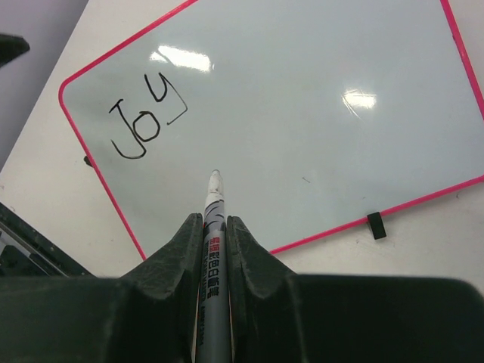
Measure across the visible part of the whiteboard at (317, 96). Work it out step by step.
Actual span ≈ 42.0 cm
Edges: (98, 174), (462, 46)
Span in pixels = √((462 − 98)² + (174 − 46)²) = 386 px
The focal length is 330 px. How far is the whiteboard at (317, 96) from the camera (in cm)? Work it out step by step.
Depth = focal length × actual span / span in pixels = 330 × 42.0 / 386 = 35.9 cm
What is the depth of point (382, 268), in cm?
37.0
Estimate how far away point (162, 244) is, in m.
0.429
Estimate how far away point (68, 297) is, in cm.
3.1
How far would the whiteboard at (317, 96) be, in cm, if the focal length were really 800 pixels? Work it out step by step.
Depth = focal length × actual span / span in pixels = 800 × 42.0 / 386 = 87.0 cm
